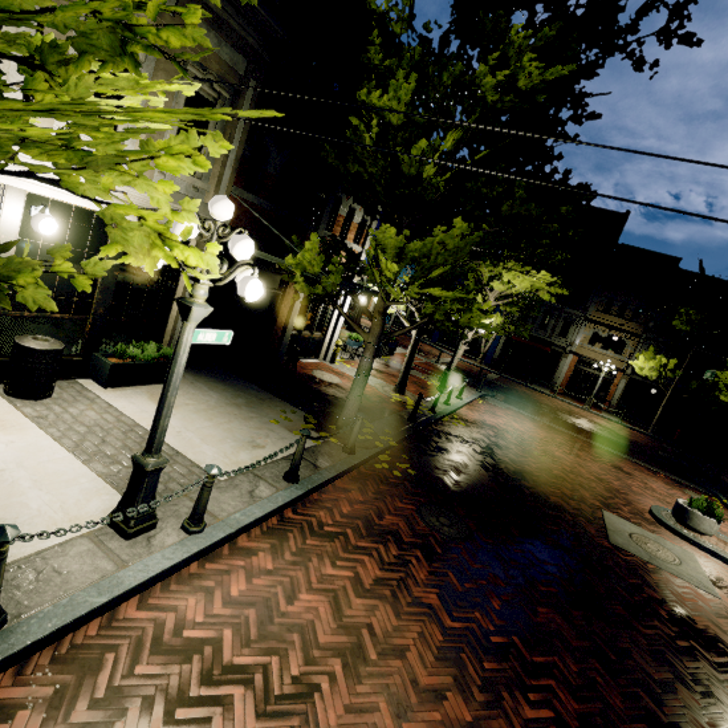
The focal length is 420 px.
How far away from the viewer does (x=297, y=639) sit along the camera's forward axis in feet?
14.2

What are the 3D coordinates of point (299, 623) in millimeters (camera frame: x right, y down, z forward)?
(-671, 2685, 4515)

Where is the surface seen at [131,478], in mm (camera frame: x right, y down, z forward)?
(-2481, 1213, 4609)

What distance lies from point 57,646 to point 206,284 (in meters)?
3.26

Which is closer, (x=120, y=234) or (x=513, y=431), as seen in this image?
(x=120, y=234)

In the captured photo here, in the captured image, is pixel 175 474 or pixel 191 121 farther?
pixel 191 121

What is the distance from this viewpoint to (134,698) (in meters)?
3.35

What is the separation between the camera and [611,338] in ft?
79.1

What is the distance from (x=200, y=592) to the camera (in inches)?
176

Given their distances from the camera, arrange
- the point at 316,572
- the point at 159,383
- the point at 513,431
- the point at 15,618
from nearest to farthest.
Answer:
the point at 15,618
the point at 316,572
the point at 159,383
the point at 513,431

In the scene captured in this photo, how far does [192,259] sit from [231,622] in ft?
11.8

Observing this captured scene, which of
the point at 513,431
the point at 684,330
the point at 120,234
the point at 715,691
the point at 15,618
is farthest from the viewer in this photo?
the point at 684,330

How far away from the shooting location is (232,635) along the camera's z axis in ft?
13.5

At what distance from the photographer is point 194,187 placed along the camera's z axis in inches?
320

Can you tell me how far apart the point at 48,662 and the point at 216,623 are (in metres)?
1.32

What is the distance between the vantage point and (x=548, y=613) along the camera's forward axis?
613 cm

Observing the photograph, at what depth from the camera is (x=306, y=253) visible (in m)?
8.18

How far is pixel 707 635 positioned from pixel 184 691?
26.3ft

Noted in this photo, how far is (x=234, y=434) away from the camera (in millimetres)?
7730

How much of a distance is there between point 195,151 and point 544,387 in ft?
111

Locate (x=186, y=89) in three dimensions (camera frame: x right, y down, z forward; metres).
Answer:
(-1.26, -1.95, 2.94)

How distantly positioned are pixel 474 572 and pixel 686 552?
717 cm

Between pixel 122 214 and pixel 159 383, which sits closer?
pixel 122 214
